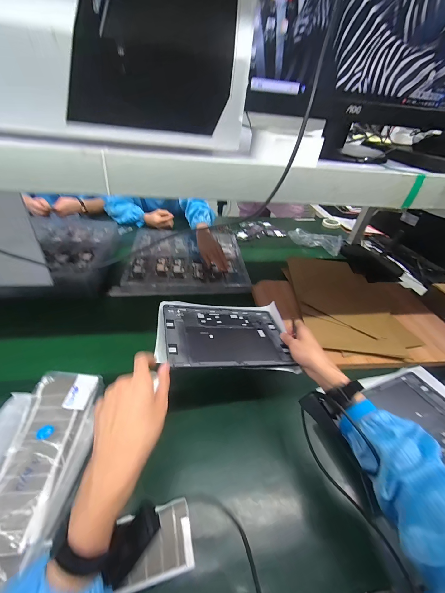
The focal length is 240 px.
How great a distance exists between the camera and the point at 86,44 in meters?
0.244

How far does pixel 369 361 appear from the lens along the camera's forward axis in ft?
2.027

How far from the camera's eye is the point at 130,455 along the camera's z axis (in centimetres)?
24.7

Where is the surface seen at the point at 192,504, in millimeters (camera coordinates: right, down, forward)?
(-49, 346, 397)

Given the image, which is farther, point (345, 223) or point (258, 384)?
point (345, 223)

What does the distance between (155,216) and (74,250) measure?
43.3cm

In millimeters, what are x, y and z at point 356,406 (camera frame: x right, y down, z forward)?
(207, 169, 367)

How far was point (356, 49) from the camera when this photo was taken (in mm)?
378

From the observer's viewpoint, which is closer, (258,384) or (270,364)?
(270,364)

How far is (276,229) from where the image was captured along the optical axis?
4.215ft

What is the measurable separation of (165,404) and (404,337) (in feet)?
2.374

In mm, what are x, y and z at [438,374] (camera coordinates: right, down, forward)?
(551, 199, 611)

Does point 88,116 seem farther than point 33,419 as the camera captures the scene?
No

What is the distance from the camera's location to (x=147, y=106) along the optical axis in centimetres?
28.9

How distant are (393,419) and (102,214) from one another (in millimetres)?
1424

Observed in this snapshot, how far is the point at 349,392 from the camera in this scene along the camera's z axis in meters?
0.377

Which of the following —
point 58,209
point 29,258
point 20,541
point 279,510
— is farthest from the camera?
point 58,209

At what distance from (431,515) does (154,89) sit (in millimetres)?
603

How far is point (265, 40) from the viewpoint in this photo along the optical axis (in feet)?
1.171

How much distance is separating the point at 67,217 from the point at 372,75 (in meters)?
1.243

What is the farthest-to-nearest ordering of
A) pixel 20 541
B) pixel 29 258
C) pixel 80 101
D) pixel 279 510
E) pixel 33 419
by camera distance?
1. pixel 29 258
2. pixel 33 419
3. pixel 279 510
4. pixel 20 541
5. pixel 80 101

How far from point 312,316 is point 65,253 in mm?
821

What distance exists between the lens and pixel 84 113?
28.8 cm
